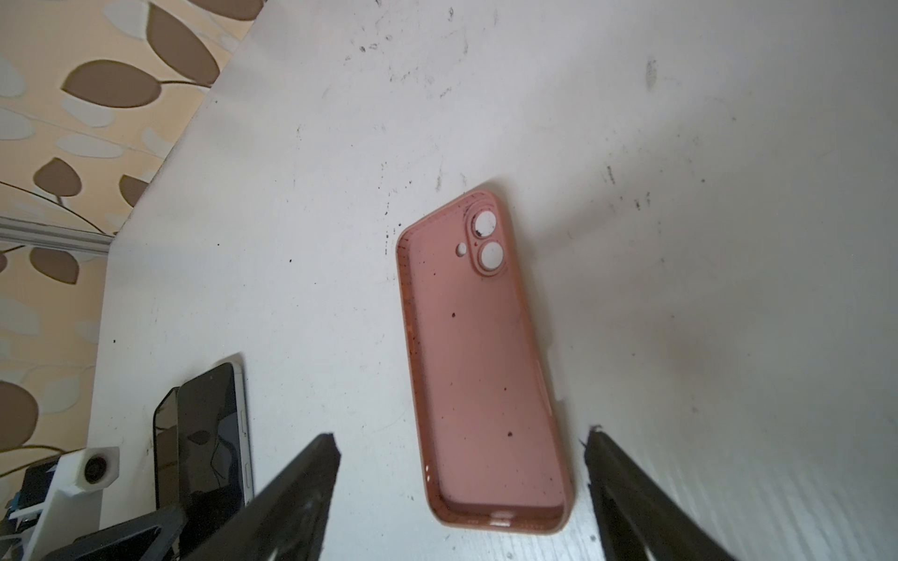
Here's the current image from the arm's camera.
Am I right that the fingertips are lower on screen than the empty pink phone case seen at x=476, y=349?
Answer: Yes.
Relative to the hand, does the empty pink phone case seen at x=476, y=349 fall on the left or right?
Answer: Hmm, right.
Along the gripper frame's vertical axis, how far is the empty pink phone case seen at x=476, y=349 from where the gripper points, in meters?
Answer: Go 0.021 meters down.
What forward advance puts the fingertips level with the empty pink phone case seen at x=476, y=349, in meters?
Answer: Close to 0.070 meters.
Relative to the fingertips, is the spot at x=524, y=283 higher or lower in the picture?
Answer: The spot at x=524, y=283 is higher in the picture.
